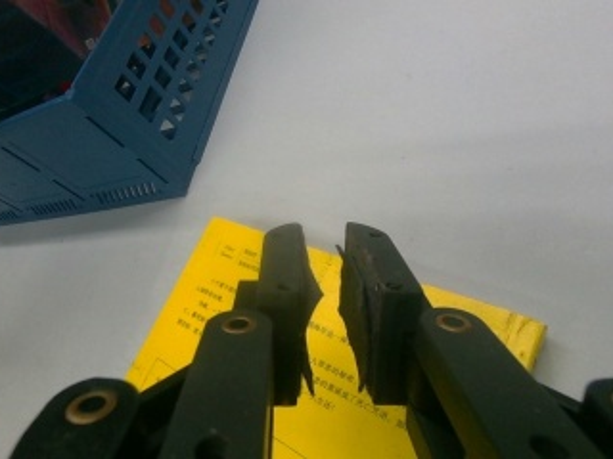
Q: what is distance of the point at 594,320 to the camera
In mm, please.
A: 138
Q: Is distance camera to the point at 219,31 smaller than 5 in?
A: no
